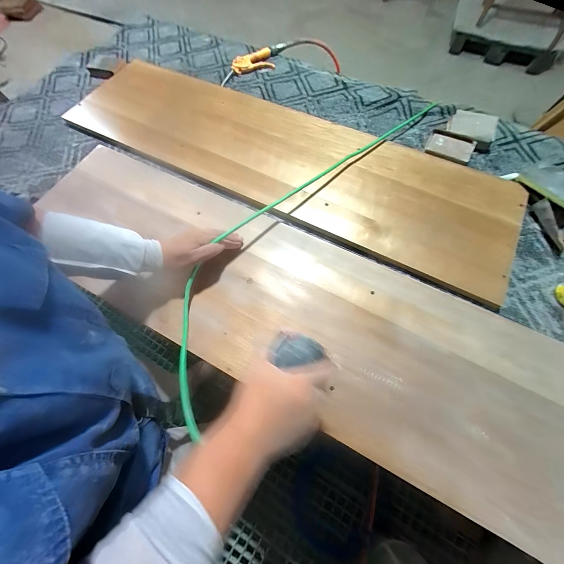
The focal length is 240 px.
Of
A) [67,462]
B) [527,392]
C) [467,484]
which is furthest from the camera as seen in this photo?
[527,392]

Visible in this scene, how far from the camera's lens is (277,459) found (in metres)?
1.060

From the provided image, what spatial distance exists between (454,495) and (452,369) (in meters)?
0.176

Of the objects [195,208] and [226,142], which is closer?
[195,208]

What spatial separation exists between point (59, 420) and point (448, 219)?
25.88 inches

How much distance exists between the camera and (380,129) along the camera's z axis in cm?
68.7

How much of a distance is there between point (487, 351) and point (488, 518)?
23.5 cm

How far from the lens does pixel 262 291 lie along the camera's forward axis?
480 mm

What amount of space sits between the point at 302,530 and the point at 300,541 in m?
0.037

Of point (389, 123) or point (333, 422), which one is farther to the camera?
point (389, 123)

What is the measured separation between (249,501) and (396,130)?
4.753ft

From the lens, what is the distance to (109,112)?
70.9cm

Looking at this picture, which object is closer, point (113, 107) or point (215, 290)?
point (215, 290)

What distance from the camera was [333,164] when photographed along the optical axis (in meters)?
0.584

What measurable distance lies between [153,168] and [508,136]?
3.042ft

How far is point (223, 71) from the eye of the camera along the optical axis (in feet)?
2.721

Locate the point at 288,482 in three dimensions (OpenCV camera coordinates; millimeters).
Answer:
(29, 860, 1041)

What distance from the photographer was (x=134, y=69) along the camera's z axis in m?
0.821

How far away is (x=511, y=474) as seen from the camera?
0.357 m

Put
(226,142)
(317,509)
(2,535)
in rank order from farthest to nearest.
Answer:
(317,509) > (226,142) > (2,535)

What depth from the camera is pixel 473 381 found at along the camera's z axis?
404 millimetres

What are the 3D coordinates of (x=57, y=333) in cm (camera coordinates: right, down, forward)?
(-20.9, 4.8, 22.7)

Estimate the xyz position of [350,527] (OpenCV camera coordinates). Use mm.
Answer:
(263, 947, 938)
